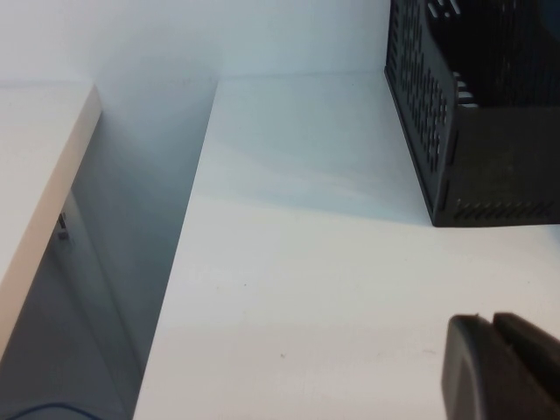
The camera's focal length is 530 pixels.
### Point (422, 115) vs the spot seen at (490, 157): is the first one nearer the camera?
no

### what's the real distance point (312, 23) to the spot seen at (490, 157)
(Unit: m)
0.293 m

### how much behind point (433, 179) is point (373, 58)
(Unit: m)
0.206 m

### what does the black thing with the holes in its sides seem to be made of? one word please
plastic

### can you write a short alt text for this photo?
a mostly empty white tabletop with a black perforated bin near its far edge and dark gripper fingers in the corner.

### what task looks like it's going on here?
it's hard to tell, but the gripper is over a nearly empty white table with a black bin on it, so it may be a pick-and-place job.

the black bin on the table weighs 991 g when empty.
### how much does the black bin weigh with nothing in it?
it weighs 991 g when empty.

